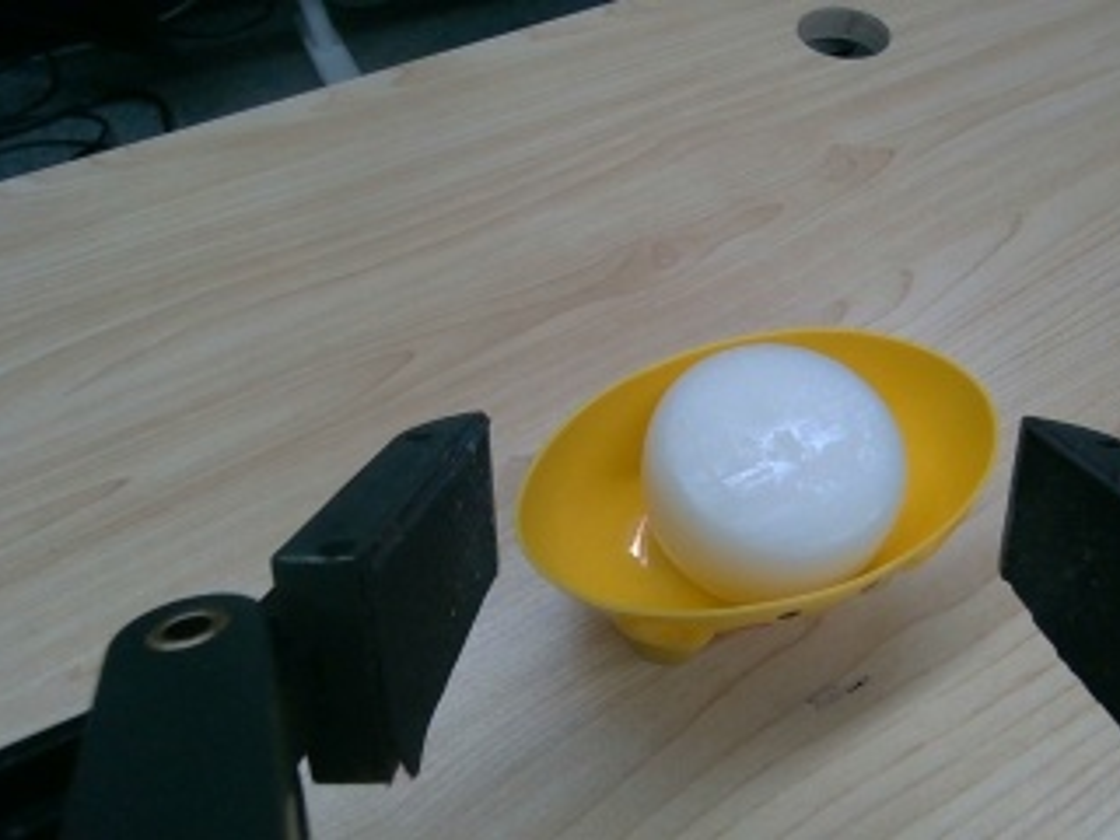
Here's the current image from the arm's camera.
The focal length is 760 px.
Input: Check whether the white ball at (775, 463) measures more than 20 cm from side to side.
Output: No
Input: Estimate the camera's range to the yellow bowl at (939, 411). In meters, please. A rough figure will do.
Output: 0.21 m
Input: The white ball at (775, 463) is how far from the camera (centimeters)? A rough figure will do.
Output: 18 cm
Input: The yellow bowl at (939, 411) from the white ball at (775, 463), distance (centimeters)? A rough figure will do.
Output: 6 cm
